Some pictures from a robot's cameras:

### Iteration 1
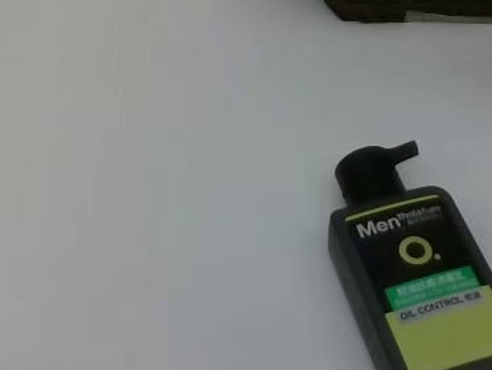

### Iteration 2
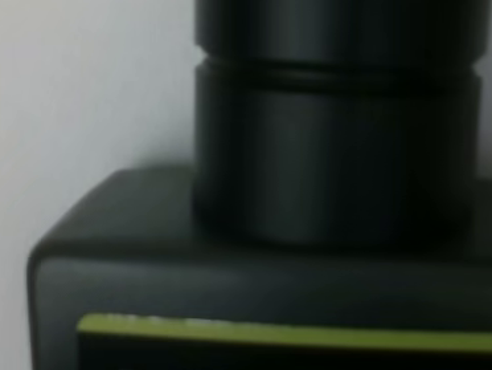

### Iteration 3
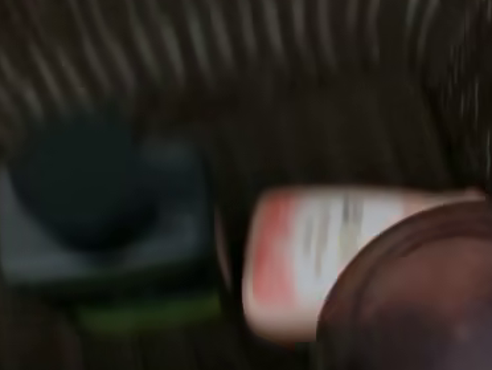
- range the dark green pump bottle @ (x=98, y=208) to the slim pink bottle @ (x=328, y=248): 9.7 centimetres
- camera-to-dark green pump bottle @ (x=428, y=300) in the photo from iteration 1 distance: 37.1 centimetres
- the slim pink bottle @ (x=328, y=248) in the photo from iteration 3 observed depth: 28.2 centimetres
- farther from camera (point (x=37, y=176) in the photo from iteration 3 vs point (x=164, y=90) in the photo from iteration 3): point (x=164, y=90) in the photo from iteration 3
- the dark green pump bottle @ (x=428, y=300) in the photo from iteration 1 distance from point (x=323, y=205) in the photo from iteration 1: 10.3 centimetres
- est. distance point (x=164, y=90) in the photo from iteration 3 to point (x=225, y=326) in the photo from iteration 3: 10.8 centimetres
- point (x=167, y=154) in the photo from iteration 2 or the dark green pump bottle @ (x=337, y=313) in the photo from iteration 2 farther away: point (x=167, y=154) in the photo from iteration 2
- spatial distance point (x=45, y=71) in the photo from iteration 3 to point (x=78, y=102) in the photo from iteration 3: 1.9 centimetres
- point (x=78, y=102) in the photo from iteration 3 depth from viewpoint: 35.9 centimetres
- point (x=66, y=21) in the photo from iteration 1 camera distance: 55.8 centimetres
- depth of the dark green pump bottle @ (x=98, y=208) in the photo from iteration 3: 21.5 centimetres
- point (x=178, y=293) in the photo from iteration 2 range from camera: 6.5 centimetres
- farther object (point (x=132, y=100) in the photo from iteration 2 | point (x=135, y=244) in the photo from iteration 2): point (x=132, y=100) in the photo from iteration 2
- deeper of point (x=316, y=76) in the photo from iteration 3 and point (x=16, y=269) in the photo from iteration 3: point (x=316, y=76) in the photo from iteration 3
